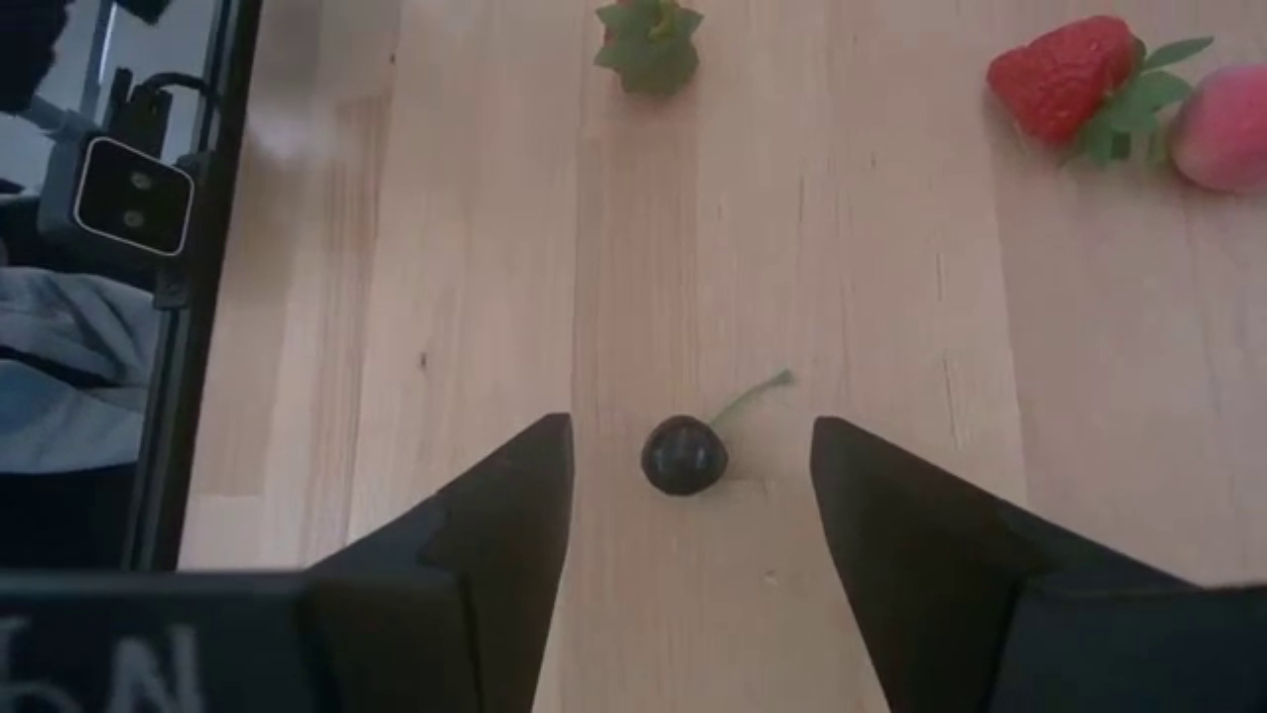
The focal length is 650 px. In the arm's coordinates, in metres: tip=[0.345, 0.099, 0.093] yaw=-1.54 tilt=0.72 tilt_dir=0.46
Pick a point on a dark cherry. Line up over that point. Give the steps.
Dark cherry: pixel (682, 456)
Spot straight below the gripper: (774, 500)
Offset right in the picture ≈ -0.024 m
Offset up in the picture ≈ 0.013 m
Picture right, in the arm's axes = (cos(yaw), sin(yaw)) = (cos(-1.54), sin(-1.54)) = (0.031, -1.000)
Picture up, in the arm's axes = (-sin(yaw), cos(yaw)) = (1.000, 0.031)
Move = offset right × picture right + offset up × picture up = -0.024 × (0.031, -1.000) + 0.013 × (1.000, 0.031) = (0.012, 0.024) m
Target = tip + move = (0.345, 0.099) + (0.012, 0.024) = (0.357, 0.123) m
Length of the move = √(0.012² + 0.024²) = 0.027 m
Lined up already (within 0.02 m)? 0.027 ≥ 0.02, so no
